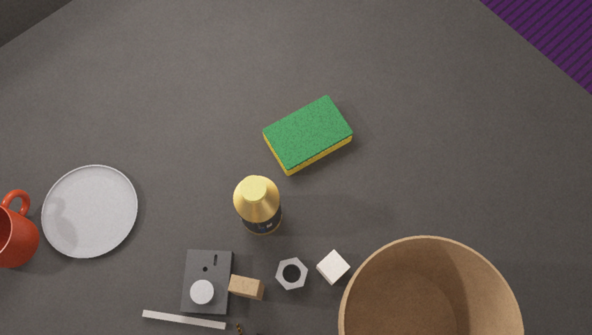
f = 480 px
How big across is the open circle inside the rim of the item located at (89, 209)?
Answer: 13 centimetres
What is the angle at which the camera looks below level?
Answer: 72°
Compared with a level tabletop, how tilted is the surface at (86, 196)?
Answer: 0°
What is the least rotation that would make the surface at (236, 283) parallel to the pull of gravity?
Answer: 90°
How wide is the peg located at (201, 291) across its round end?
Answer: 3 centimetres
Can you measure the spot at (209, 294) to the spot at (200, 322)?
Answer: 5 centimetres
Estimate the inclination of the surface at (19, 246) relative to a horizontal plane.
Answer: 88°
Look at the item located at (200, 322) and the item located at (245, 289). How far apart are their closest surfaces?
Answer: 4 centimetres
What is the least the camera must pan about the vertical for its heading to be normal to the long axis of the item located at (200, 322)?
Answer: 9°
